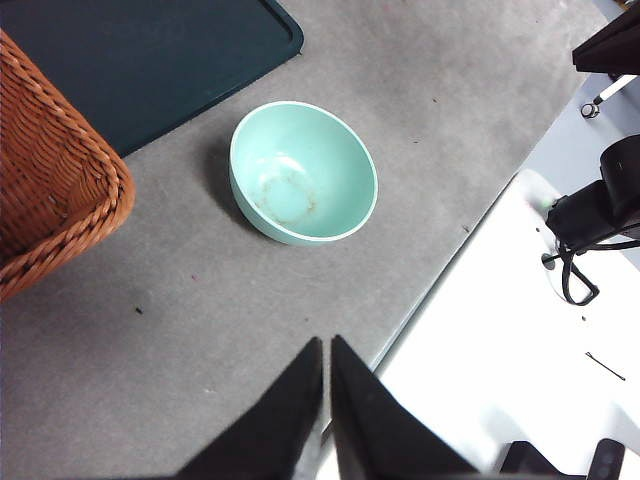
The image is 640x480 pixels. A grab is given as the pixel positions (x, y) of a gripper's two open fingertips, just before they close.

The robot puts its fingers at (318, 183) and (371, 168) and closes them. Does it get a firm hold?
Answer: Yes

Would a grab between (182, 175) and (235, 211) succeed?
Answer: No

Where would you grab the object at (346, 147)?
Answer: [[310, 214], [332, 269]]

